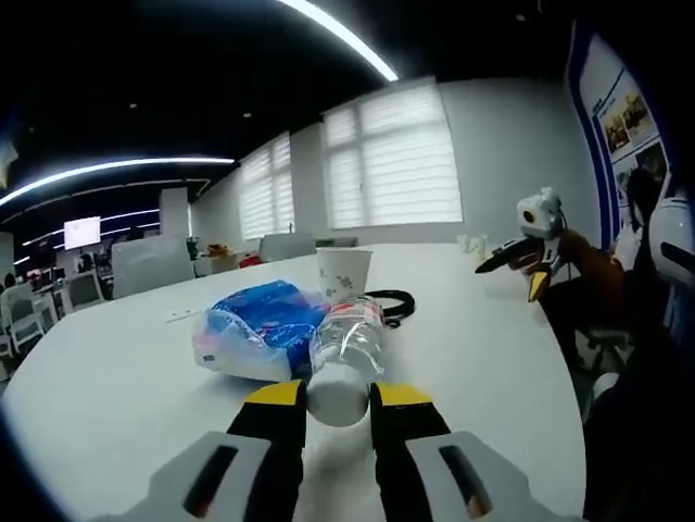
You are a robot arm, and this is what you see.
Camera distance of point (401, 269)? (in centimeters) 70.4cm
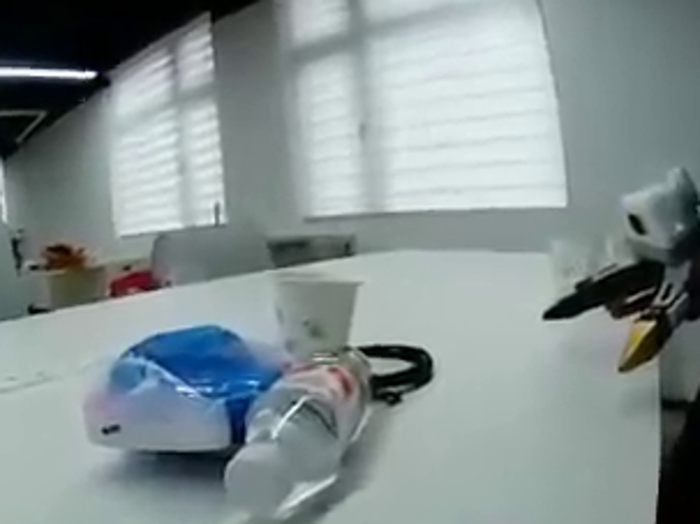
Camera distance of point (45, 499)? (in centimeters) 23.2cm
